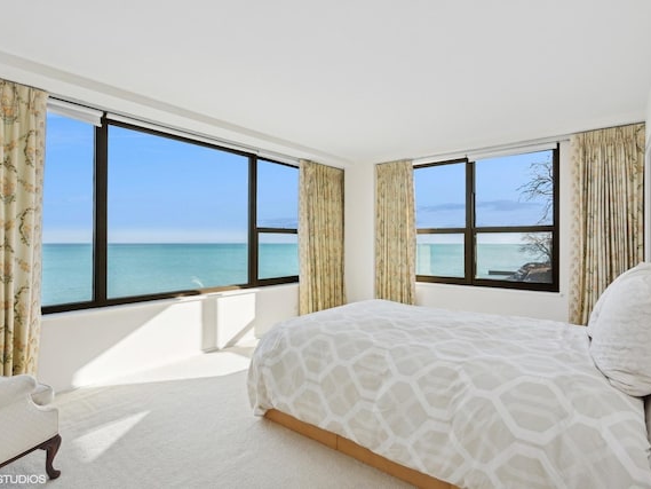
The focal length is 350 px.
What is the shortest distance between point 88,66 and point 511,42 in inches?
111

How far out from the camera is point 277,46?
2.19m

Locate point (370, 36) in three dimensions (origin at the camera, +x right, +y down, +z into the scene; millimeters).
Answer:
(262, -1234, 2085)

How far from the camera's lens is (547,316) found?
394 centimetres

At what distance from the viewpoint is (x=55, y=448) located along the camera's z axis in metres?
1.76

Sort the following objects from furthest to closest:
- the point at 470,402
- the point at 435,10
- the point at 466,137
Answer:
the point at 466,137, the point at 435,10, the point at 470,402

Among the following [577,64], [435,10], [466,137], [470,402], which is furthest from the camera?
[466,137]

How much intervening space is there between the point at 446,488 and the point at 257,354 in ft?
4.36

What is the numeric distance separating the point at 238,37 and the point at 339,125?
1779 millimetres

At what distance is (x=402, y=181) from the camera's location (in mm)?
4959

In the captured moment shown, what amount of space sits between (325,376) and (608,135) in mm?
3667

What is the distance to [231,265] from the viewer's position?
12.9 meters

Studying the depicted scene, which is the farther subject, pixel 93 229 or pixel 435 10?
pixel 93 229

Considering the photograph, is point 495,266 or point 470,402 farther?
point 495,266

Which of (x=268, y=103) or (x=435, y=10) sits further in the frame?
(x=268, y=103)

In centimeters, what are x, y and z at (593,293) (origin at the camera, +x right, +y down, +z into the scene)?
(267, 49, 357)

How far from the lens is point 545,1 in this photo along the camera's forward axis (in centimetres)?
181

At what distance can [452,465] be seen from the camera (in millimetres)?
1532

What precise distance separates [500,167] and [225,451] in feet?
14.3

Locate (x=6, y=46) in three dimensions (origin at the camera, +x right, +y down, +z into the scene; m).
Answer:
(-2.01, -1.25, 2.17)

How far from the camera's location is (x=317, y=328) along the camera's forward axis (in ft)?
7.65

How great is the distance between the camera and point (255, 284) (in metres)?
4.54

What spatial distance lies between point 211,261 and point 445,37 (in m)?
11.6
